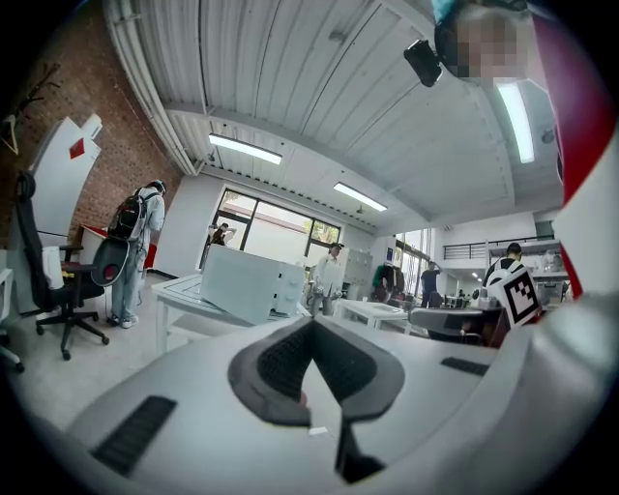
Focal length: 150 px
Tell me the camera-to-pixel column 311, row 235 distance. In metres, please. Around 4.02 m.
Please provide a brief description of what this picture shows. The picture shows a fisheye view past a gripper into a bright indoor workspace with several people, white tables, a white box-shaped appliance and a black office chair.
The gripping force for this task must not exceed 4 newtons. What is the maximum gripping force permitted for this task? 4 newtons
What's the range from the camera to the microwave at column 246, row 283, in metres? About 0.50 m from the camera.
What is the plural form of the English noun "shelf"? Shelves
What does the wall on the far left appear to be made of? Reddish-brown brick
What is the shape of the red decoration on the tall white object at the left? The red decoration is shaped like a diamond.
